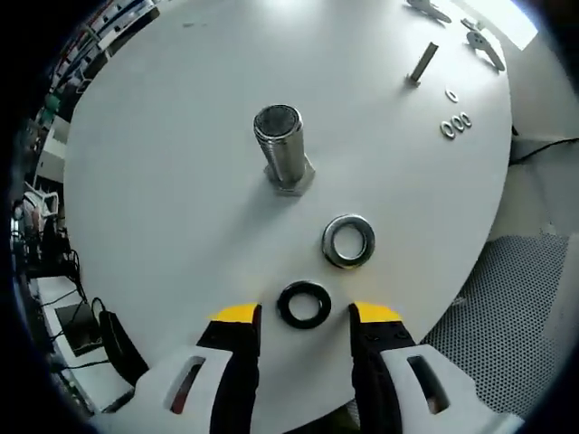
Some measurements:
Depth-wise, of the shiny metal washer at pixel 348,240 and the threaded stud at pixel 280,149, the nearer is the threaded stud.
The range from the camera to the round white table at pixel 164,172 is 13.4 cm.
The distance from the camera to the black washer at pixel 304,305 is 12.4 cm.
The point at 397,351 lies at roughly 5.9 cm from the camera.
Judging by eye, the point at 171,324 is 12.3 cm from the camera.
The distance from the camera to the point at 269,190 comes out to 13.1 cm.
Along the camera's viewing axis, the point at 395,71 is 14.1 cm out.
